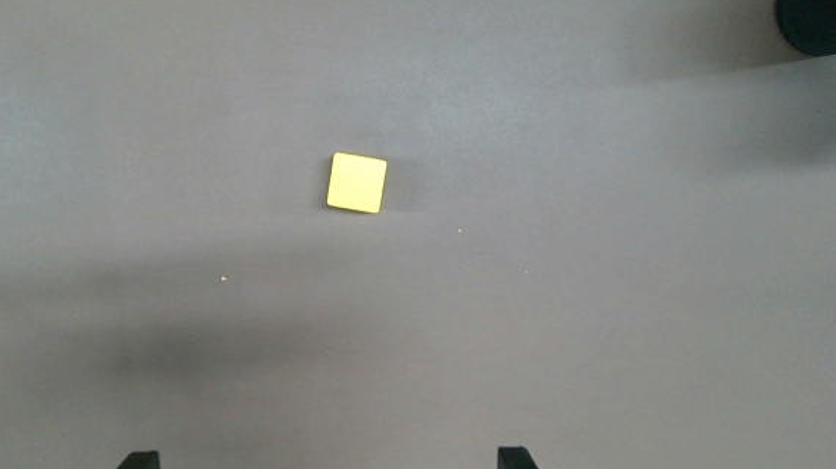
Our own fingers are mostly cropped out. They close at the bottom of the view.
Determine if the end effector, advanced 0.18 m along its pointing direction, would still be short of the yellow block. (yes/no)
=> yes
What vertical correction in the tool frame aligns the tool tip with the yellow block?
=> 0.074 m up
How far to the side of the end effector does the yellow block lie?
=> 0.003 m right
